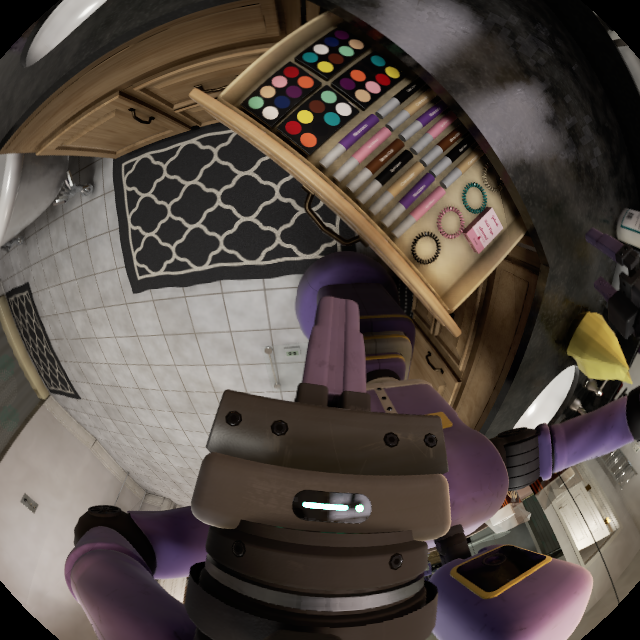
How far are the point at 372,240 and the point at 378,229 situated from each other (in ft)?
0.115

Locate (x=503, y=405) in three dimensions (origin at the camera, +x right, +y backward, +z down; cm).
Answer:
(40.8, -42.5, 19.0)

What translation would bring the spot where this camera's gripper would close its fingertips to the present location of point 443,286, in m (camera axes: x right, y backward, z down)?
(0.224, -0.296, -0.058)

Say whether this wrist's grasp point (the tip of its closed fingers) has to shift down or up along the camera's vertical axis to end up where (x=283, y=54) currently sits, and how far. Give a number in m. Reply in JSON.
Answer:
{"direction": "up", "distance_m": 0.399}

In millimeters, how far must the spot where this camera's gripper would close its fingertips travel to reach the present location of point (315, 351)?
40

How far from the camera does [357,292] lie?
2.621 ft

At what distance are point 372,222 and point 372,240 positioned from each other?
37mm

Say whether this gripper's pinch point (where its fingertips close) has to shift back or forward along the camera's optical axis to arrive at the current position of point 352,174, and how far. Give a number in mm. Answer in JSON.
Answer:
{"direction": "forward", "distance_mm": 206}

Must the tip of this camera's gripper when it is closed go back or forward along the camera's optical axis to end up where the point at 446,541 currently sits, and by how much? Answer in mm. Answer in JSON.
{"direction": "forward", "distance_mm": 43}

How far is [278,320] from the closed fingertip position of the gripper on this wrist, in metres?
1.052

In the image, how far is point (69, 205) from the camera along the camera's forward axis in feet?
2.543

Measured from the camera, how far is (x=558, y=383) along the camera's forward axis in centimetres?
53.3

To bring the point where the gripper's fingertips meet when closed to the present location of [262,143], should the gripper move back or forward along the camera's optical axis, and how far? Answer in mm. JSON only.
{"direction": "forward", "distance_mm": 114}

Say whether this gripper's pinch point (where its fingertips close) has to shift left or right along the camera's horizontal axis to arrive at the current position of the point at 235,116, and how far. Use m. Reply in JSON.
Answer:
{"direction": "left", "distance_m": 0.113}

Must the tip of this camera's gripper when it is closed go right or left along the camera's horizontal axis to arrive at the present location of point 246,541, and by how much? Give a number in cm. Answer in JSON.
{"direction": "left", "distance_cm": 2.4}

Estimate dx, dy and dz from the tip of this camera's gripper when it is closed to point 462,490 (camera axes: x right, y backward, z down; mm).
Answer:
(150, -70, 196)

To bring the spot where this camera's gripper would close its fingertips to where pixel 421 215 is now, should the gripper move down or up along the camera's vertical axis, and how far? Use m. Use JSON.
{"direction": "up", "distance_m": 0.162}

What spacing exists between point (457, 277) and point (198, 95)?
517 millimetres

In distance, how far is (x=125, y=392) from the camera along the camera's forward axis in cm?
135.9

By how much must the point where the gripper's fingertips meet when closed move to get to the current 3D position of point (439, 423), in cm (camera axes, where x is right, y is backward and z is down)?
(2.9, 6.2, 3.8)
